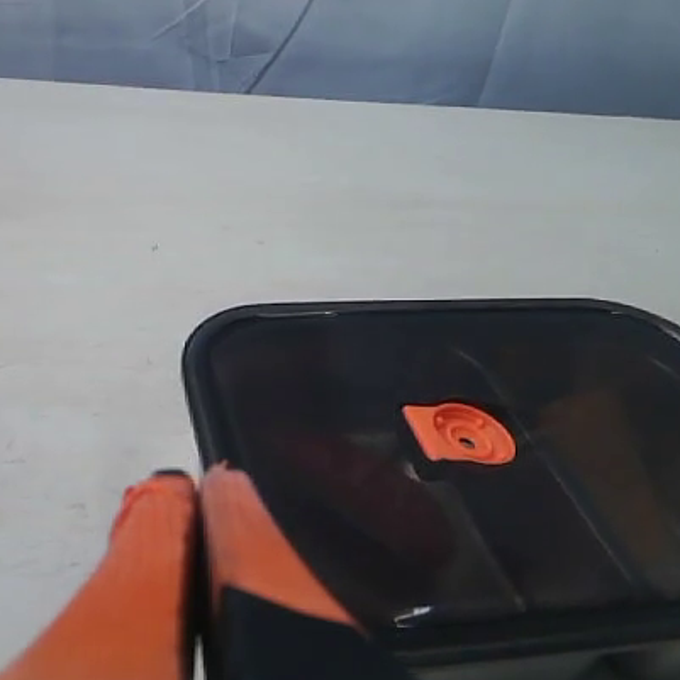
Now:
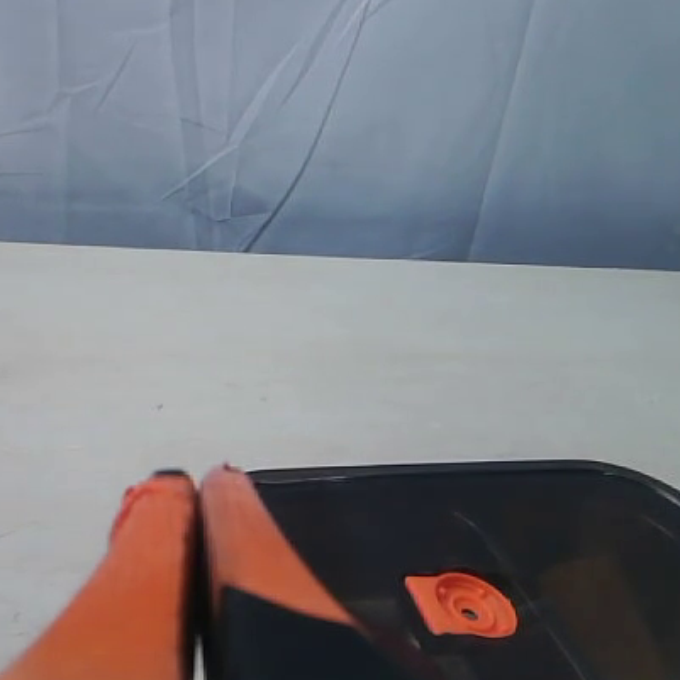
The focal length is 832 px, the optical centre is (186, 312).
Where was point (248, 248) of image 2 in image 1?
[250, 89]
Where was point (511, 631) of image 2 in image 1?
[509, 459]
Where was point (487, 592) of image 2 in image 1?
[486, 422]
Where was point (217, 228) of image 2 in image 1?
[216, 68]
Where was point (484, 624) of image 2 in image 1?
[481, 452]
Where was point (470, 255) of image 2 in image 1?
[482, 100]
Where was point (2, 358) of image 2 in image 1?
out of view
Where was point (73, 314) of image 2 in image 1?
[64, 153]
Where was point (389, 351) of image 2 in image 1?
[392, 197]
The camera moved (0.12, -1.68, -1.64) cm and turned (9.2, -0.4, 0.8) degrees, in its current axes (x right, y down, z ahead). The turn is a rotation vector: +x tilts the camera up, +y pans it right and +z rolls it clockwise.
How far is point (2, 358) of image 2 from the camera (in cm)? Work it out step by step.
Match in image 1: out of view, so can't triangulate
Estimated depth ≈ 53.4 cm
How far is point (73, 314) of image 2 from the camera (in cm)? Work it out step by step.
Match in image 1: (64, 153)
Lens distortion: small
Corrected for the turn = (64, 153) rotated by (-9.2, 0.4, -0.8) degrees = (71, 290)
Shift in y = 290 - 314 = -24 px
Pixels from centre = 290 - 312 = -22 px
Depth = (focal length · move down - pixels from centre · move ahead) / shift = (832 · (-1.68) - (-22) · (-1.64)) / (-24) = (-1397.76 - 36.08) / (-24) = -1433.84 / (-24) = 59.7 cm
